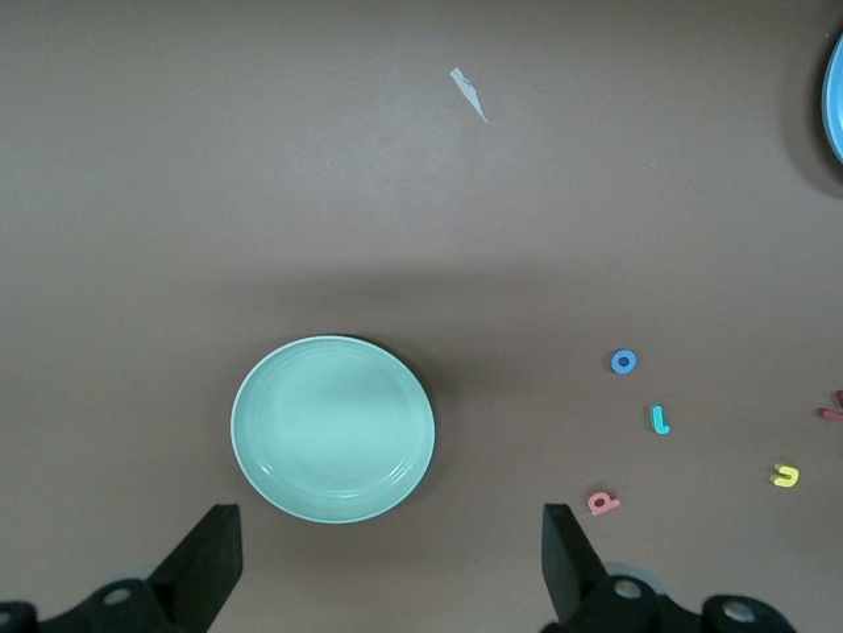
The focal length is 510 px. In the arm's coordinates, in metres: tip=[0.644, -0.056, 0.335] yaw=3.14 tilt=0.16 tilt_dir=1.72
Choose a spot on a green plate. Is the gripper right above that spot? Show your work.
Green plate: pixel (332, 416)
Spot straight below the gripper: (406, 298)
Gap right in the picture: about -0.077 m
Gap up in the picture: about -0.115 m
Picture right, in the arm's axes = (cos(yaw), sin(yaw)) = (cos(3.14), sin(3.14)) = (-1.000, 0.002)
Picture up, in the arm's axes = (-sin(yaw), cos(yaw)) = (-0.002, -1.000)
Move = gap right * picture right + gap up * picture up = -0.077 * (-1.000, 0.002) + (-0.115) * (-0.002, -1.000) = (0.077, 0.115) m
Target = tip + move = (0.644, -0.056) + (0.077, 0.115) = (0.721, 0.059) m
Distance to move = sqrt(0.077^2 + 0.115^2) = 0.138 m
Lined up (within 0.02 m)? 0.138 >= 0.02, so no
